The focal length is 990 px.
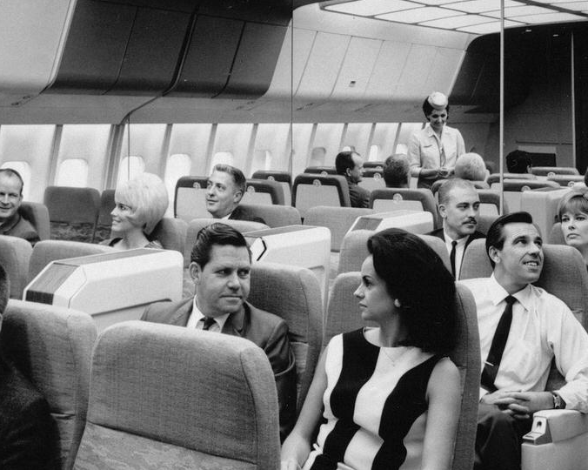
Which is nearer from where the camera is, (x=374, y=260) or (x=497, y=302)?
(x=374, y=260)

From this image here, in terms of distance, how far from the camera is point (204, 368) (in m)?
2.16

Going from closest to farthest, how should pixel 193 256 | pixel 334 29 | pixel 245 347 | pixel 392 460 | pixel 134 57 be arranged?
1. pixel 245 347
2. pixel 392 460
3. pixel 193 256
4. pixel 134 57
5. pixel 334 29

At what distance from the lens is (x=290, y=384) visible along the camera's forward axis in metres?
3.31

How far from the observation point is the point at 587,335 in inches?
158

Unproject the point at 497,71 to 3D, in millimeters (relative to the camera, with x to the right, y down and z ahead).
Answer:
(3688, -2948, 18018)

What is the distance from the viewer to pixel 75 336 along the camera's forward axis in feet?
7.97

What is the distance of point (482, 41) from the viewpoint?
18.4 meters

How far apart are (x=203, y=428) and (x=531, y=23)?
11500 millimetres

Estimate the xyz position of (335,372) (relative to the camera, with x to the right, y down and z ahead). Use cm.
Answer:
(13, 44, 314)

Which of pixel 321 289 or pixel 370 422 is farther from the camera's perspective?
pixel 321 289

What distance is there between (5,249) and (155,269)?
1.38 m

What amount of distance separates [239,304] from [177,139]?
465 inches

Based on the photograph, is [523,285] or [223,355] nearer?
[223,355]

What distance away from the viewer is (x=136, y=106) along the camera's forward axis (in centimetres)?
1310

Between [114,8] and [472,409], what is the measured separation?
31.1ft

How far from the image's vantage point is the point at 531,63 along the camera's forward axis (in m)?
10.0

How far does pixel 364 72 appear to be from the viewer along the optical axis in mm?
17070

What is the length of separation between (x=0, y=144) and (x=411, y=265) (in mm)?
10004

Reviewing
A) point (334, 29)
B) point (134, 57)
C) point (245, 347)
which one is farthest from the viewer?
point (334, 29)

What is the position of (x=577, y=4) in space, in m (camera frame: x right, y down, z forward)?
(3.63, -2.94, 12.77)

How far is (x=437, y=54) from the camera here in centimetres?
1859

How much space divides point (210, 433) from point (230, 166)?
15.6 feet
